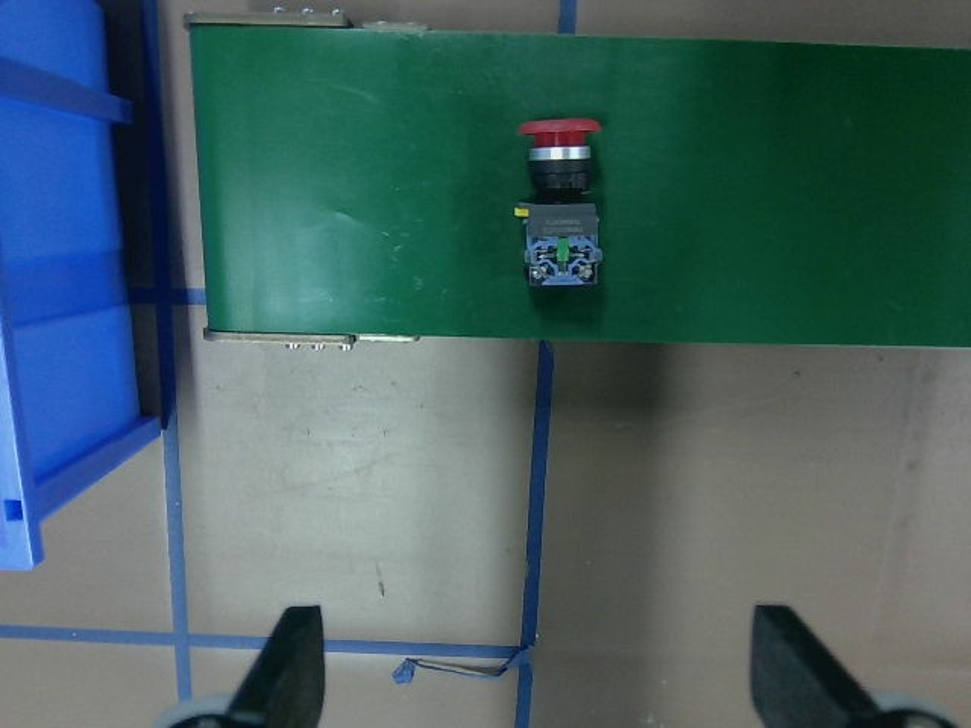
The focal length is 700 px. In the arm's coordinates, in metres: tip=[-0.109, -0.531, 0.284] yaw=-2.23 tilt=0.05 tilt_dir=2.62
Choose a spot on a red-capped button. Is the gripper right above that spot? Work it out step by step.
Red-capped button: pixel (551, 132)
Going straight down, the gripper lands at: (508, 382)
Error right in the picture ≈ 0.020 m
Error up in the picture ≈ 0.139 m
Picture right, in the arm's axes = (cos(yaw), sin(yaw)) = (cos(-2.23), sin(-2.23)) = (-0.612, -0.790)
Picture up, in the arm's axes = (-sin(yaw), cos(yaw)) = (0.790, -0.612)
Move = error right * picture right + error up * picture up = 0.020 * (-0.612, -0.790) + 0.139 * (0.790, -0.612) = (0.098, -0.101) m
New position = tip + move = (-0.109, -0.531) + (0.098, -0.101) = (-0.011, -0.632) m
Length of the move = sqrt(0.098^2 + (-0.101)^2) = 0.141 m
Lined up (within 0.02 m)? 0.141 >= 0.02, so no
